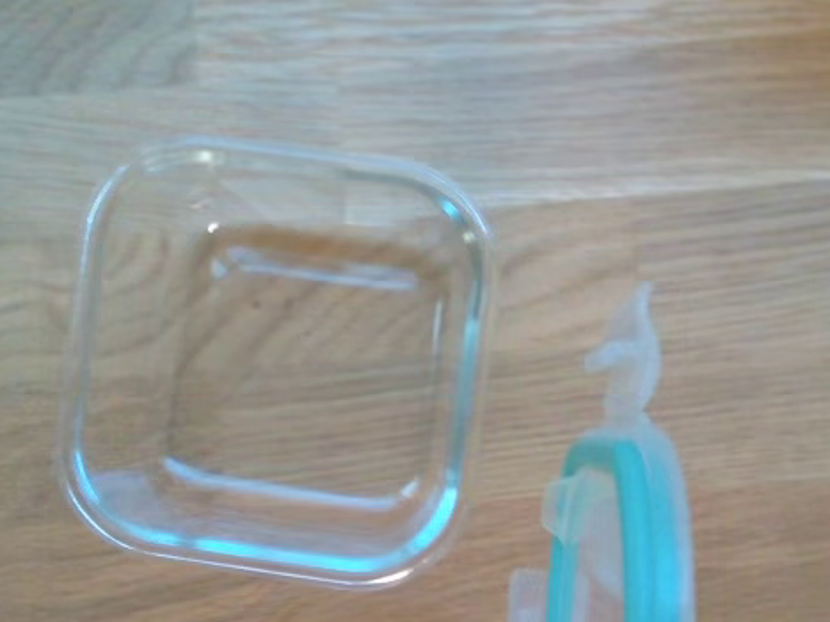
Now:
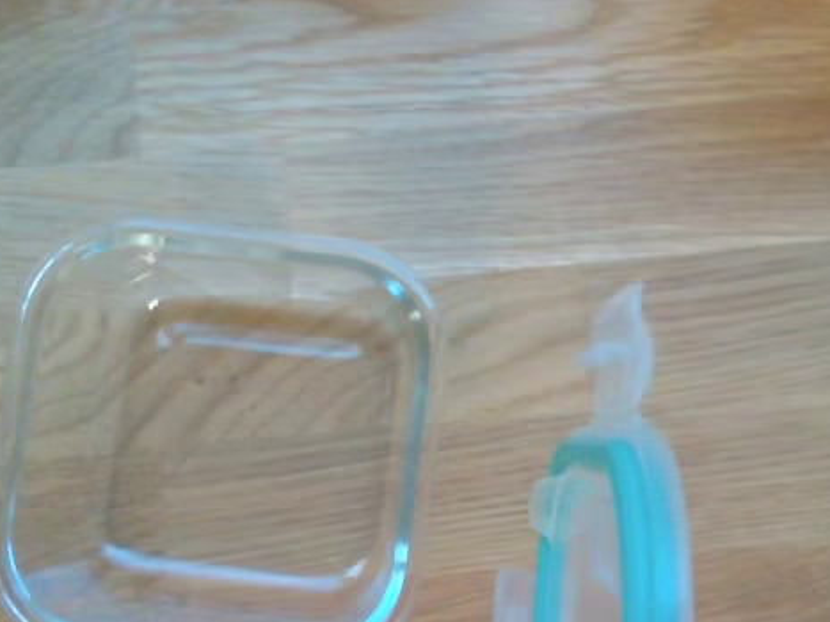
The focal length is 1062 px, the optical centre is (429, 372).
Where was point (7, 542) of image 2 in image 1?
[76, 453]
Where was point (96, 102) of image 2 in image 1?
[157, 29]
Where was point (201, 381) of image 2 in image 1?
[258, 306]
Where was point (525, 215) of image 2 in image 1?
[578, 147]
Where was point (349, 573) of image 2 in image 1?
[400, 495]
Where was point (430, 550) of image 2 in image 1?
[481, 476]
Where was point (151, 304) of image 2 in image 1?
[211, 227]
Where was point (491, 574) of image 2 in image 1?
[537, 499]
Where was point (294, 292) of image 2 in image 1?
[348, 219]
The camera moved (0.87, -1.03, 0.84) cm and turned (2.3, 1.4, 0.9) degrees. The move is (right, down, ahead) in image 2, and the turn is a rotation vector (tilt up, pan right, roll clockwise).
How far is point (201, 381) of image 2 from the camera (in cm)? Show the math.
Same point in image 1: (258, 306)
Lens distortion: small
Corrected for the turn = (258, 306) rotated by (-2.3, -1.4, -0.9) degrees = (231, 351)
Disparity in x = 231 - 201 = 30 px
Pixels from centre = 231 - 429 = -198 px
Depth = (focal length × move right - pixels from centre × move ahead) / disparity = (1062 × 0.87 - (-198) × 0.84) / 30 = (923.94 - (-166.32)) / 30 = 1090.26 / 30 = 36.3 cm
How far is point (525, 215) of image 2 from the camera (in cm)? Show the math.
Same point in image 1: (578, 147)
Lens distortion: small
Corrected for the turn = (578, 147) rotated by (-2.3, -1.4, -0.9) degrees = (547, 190)
Disparity in y = 190 - 215 = -25 px
Pixels from centre = 190 - 372 = -182 px
Depth = (focal length × move down - pixels from centre × move ahead) / disparity = (1062 × (-1.03) - (-182) × 0.84) / (-25) = (-1093.86 - (-152.88)) / (-25) = -940.98 / (-25) = 37.6 cm
